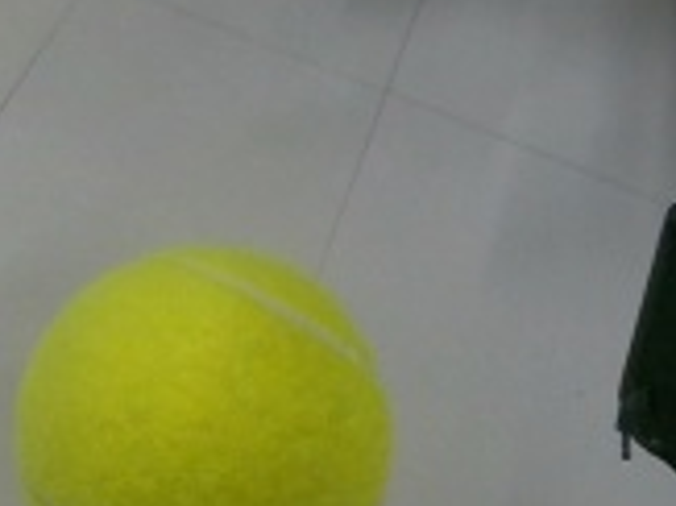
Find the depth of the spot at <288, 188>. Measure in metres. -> 0.239 metres
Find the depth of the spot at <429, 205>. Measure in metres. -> 0.250 metres
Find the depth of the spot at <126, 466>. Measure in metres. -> 0.128 metres
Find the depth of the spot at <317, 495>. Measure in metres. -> 0.136 metres
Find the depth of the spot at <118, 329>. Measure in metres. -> 0.137 metres
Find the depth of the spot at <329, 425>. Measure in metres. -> 0.139 metres
